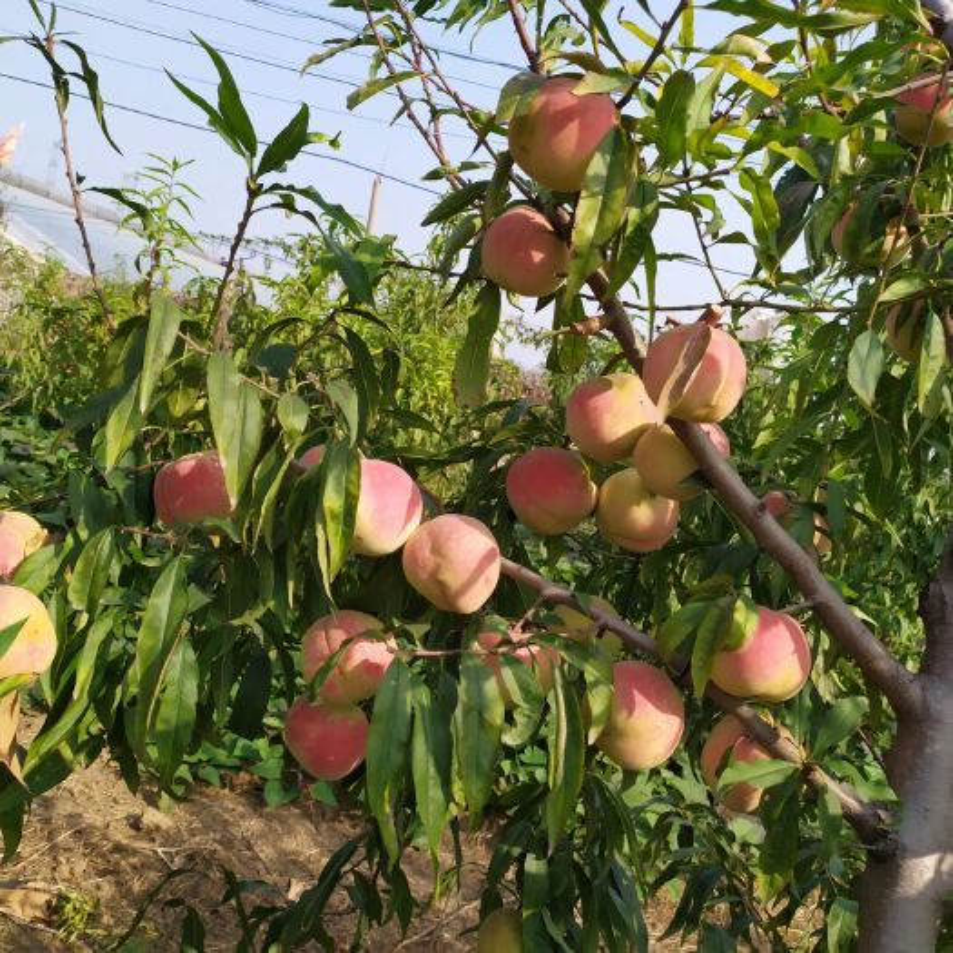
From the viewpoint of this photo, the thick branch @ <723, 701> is 134.7 cm away.
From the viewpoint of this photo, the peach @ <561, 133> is 113.6 cm away.
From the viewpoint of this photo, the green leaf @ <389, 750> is 111.1 cm away.
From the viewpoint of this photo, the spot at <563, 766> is 116.5 cm away.
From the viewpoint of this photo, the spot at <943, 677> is 137.7 cm away.
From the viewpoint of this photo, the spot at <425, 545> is 125.0 cm away.
